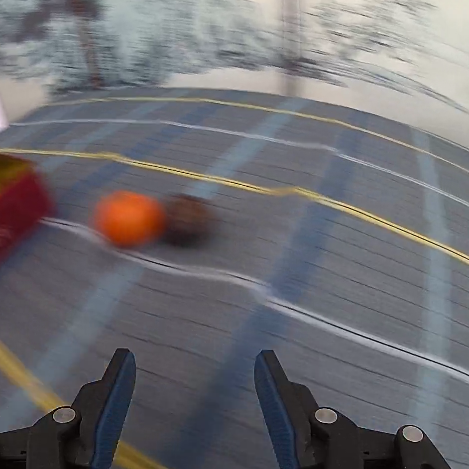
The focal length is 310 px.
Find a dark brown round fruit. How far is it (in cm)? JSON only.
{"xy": [190, 218], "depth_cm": 20.1}
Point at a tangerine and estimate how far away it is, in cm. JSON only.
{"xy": [126, 218], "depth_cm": 19.6}
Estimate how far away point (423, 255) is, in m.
0.19
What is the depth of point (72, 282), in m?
0.20
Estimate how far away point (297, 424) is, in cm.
7.5
